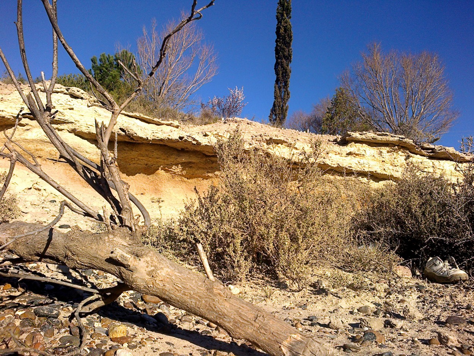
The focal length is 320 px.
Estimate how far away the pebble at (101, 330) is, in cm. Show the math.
Opposite edges: (94, 328), (108, 332)
Real size ≈ 10.8 cm
Apparent size = √((108 - 94)² + (332 - 328)²) = 15 px
Distance from the camera = focal length · real size / apparent size = 320 · 10.8 / 15 = 230.4 cm
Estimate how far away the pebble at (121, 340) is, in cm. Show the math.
Opposite edges: (111, 341), (132, 338)
Real size ≈ 15.1 cm
Apparent size = √((132 - 111)² + (341 - 338)²) = 21 px
Distance from the camera = focal length · real size / apparent size = 320 · 15.1 / 21 = 230.1 cm
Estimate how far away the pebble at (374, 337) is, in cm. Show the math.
Opposite edges: (363, 334), (385, 339)
Real size ≈ 19.5 cm
Apparent size = √((385 - 363)² + (339 - 334)²) = 23 px
Distance from the camera = focal length · real size / apparent size = 320 · 19.5 / 23 = 271.3 cm
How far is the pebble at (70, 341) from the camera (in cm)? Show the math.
Opposite edges: (58, 340), (80, 340)
Real size ≈ 14.4 cm
Apparent size = 80 - 58 = 22 px
Distance from the camera = focal length · real size / apparent size = 320 · 14.4 / 22 = 209.5 cm
